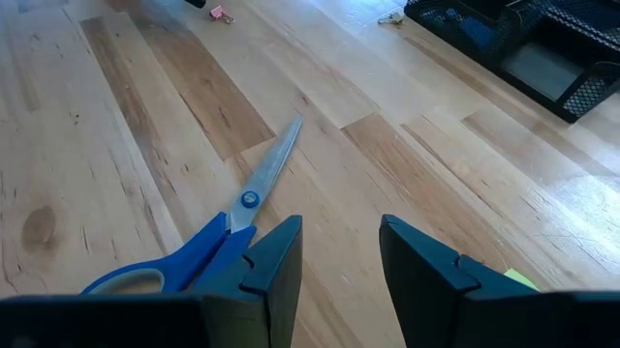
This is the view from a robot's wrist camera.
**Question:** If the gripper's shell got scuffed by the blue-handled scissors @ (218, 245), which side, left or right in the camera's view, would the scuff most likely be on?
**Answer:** left

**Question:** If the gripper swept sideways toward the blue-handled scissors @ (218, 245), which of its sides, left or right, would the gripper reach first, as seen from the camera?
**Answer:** right

